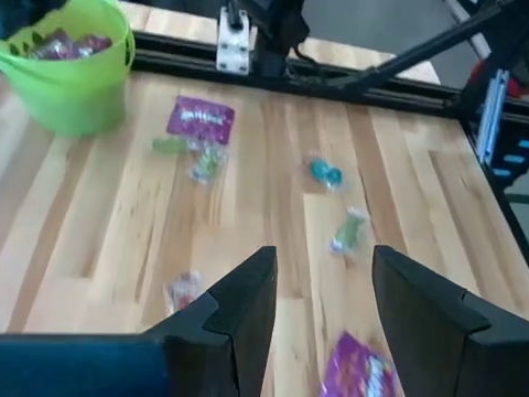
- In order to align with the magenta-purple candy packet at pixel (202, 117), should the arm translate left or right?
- Left.
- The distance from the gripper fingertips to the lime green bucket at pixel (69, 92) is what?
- 39.2 centimetres.
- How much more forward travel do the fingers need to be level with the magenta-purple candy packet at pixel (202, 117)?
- 41.6 centimetres.
